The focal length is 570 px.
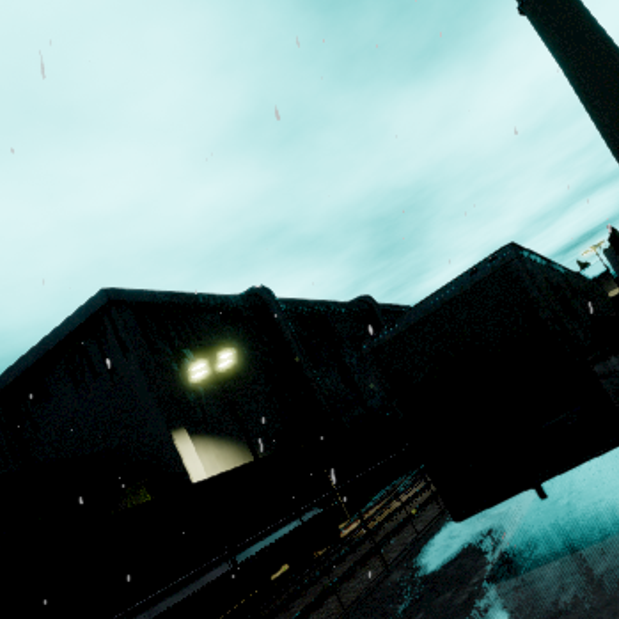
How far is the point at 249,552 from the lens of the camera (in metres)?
17.0

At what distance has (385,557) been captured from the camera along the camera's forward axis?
13.6 meters

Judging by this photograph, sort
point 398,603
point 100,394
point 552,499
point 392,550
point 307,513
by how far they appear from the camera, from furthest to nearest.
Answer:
point 100,394
point 307,513
point 392,550
point 398,603
point 552,499

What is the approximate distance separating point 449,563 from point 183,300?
25.0 metres

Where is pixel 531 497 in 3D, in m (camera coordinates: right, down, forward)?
(4.48, 3.81, 10.77)

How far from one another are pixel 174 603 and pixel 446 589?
751 centimetres

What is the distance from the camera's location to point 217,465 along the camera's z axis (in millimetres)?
29896

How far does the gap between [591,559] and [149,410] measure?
25.3m

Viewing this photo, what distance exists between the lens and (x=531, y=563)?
7.06m

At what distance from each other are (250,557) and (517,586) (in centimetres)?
1173

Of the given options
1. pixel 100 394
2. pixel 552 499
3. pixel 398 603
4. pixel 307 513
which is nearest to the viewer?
pixel 552 499

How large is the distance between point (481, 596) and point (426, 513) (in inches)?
401

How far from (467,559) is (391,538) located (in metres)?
4.62

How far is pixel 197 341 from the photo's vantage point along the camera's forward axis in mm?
34305

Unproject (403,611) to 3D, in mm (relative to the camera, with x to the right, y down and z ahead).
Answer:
(1752, 5520, 10079)

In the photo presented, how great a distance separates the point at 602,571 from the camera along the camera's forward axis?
18.0ft

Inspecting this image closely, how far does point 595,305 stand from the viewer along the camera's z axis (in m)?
12.2

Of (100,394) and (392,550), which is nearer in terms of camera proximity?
(392,550)

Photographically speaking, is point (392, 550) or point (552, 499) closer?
point (552, 499)

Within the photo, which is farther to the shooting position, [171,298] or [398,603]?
[171,298]

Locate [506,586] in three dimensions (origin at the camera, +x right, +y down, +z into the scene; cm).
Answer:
(250, 352, 679)

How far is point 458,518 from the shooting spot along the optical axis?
742cm

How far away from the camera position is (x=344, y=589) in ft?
40.8
